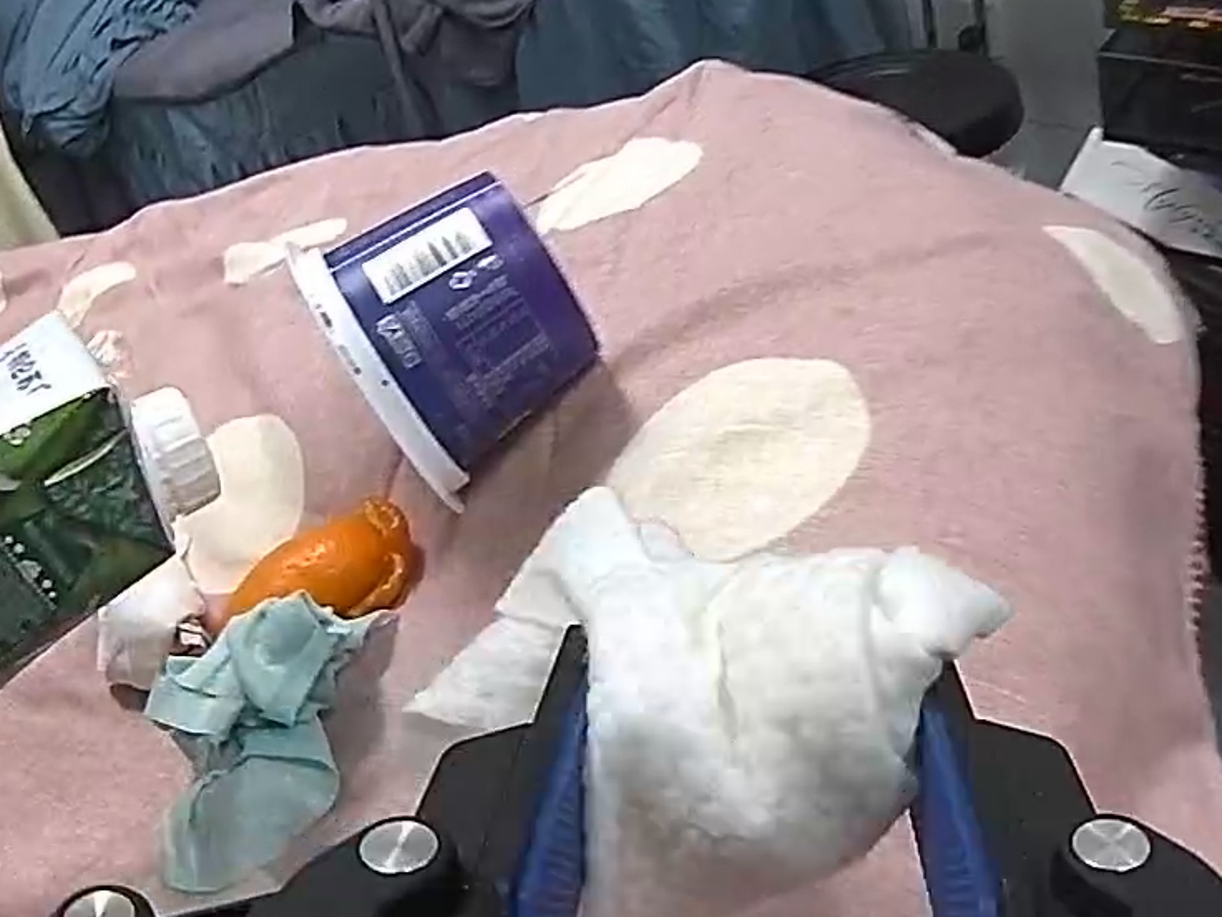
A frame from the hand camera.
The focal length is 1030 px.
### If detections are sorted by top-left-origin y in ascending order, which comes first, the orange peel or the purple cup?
the purple cup

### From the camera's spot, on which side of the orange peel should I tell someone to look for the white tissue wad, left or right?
right

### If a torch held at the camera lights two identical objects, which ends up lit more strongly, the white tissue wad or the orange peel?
the white tissue wad

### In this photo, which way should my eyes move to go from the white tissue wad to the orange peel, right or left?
left

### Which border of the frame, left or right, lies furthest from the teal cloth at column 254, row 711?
right

